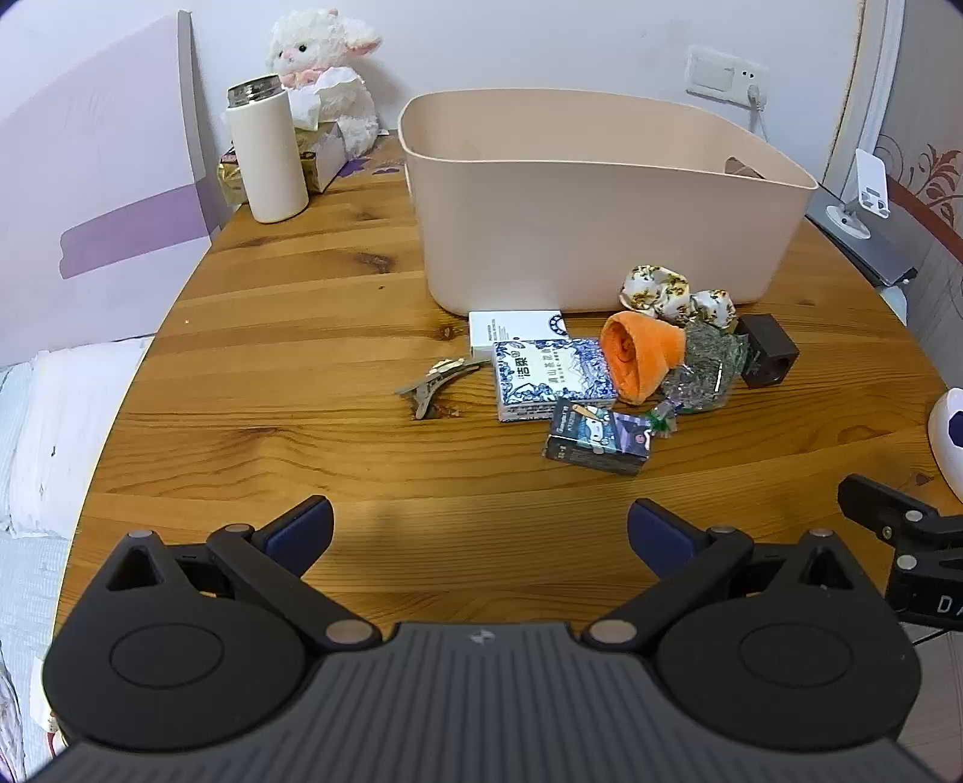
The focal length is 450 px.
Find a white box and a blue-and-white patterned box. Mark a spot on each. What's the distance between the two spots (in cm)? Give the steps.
White box: pixel (489, 327), depth ≈ 27.4 cm
Blue-and-white patterned box: pixel (536, 373), depth ≈ 23.9 cm
Offset in the image plane ≈ 3.9 cm
Depth offset = 27.4 - 23.9 = 3.5 cm
Total distance = sqrt(offset in the image plane^2 + depth offset^2) = sqrt(3.9^2 + 3.5^2) = 5.2 cm
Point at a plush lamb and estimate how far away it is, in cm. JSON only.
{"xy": [312, 44], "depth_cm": 40.4}
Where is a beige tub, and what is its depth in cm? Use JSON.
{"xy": [540, 194], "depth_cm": 21.6}
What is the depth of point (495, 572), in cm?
19.2
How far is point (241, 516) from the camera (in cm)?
20.7
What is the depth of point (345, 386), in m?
0.265
